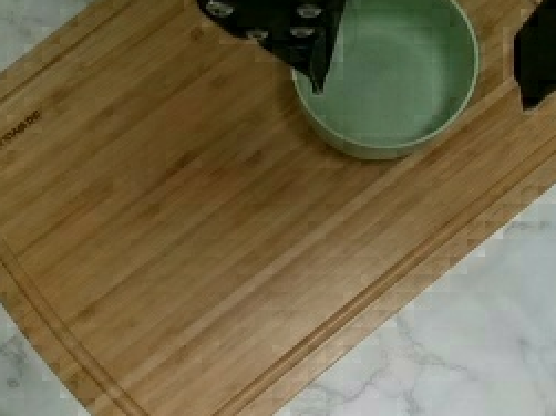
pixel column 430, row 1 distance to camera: 44.5 centimetres
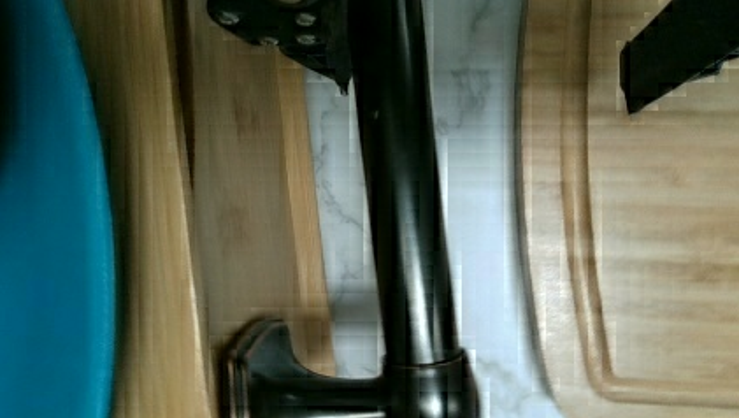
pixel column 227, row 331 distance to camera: 13.9 centimetres
